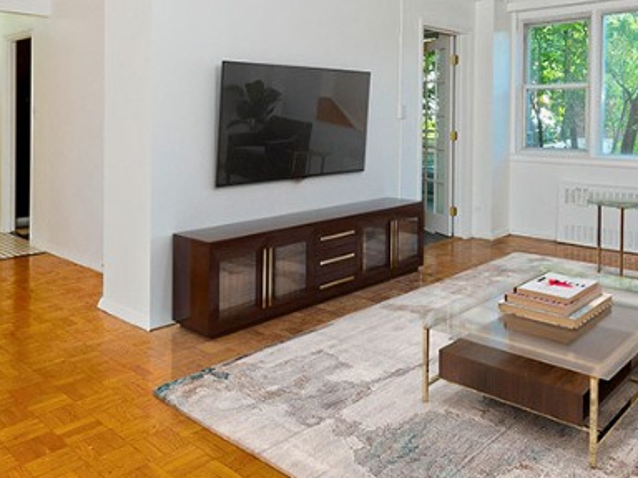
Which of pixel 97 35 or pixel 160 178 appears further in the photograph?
pixel 97 35

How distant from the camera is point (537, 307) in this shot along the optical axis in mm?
2782

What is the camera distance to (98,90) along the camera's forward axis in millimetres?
5393

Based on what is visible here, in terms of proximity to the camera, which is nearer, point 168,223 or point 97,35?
point 168,223

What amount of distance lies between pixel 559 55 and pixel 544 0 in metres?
0.58

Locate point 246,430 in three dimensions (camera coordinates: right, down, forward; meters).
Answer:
(-0.28, 0.78, 2.84)

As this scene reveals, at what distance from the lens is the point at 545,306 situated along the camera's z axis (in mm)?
2770

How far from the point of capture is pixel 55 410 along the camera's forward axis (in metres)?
3.12

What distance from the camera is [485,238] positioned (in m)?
6.62

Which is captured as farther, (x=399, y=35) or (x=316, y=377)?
(x=399, y=35)

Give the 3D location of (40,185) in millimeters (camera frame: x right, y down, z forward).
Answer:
(-2577, -552, 6408)

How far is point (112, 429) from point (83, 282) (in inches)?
104

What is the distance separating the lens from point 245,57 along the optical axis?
4453 mm

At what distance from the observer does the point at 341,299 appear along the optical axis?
4.71 m

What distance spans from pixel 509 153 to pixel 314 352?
395cm

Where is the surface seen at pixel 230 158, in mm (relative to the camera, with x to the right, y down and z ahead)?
(-569, -565, 4421)

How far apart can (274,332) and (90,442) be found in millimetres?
1428

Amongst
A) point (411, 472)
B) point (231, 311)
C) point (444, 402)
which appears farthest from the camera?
point (231, 311)

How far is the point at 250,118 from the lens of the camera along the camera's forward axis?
445 cm

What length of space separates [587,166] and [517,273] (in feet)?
5.52

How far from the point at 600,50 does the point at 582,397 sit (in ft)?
14.8

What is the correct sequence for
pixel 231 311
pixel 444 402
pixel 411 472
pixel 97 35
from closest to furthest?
pixel 411 472, pixel 444 402, pixel 231 311, pixel 97 35

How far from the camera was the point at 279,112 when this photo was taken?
4623 millimetres
